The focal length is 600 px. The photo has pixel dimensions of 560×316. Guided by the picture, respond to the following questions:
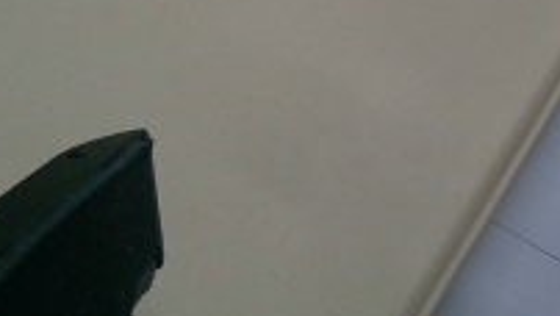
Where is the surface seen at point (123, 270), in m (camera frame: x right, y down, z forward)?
(-0.020, 0.015, 0.087)

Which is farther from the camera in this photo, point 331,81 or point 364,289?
point 331,81

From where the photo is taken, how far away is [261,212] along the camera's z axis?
0.691 ft

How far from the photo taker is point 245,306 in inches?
7.93

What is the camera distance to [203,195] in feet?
0.717

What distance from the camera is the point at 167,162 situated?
22.7 cm

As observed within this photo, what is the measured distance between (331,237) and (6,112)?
139mm

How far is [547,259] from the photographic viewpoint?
0.179 meters

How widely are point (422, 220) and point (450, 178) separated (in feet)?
0.055

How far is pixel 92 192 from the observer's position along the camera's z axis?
7.9 centimetres

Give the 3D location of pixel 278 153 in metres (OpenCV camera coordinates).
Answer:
(0.000, -0.002, 0.216)

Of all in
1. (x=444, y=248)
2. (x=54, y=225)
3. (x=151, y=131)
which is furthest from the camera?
(x=151, y=131)

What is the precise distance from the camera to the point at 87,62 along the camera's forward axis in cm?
25.3

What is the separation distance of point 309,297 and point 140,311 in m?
0.056

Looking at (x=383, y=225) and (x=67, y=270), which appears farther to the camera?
(x=383, y=225)

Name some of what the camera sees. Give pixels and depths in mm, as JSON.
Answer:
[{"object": "beige tray", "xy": [517, 56], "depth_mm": 202}]

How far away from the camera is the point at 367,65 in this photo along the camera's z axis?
0.715ft

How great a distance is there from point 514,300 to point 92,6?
20.0 cm
